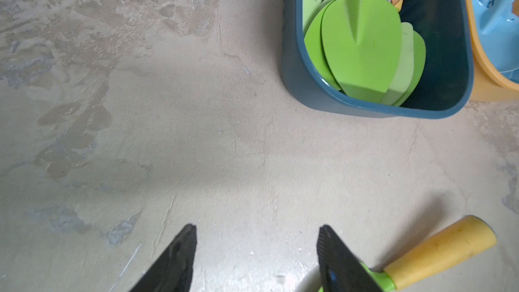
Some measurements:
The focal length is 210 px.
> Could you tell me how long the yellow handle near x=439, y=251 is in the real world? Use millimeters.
Best guess, 97 millimeters.
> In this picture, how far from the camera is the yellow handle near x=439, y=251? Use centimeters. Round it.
The yellow handle near x=439, y=251 sits about 18 centimeters away.
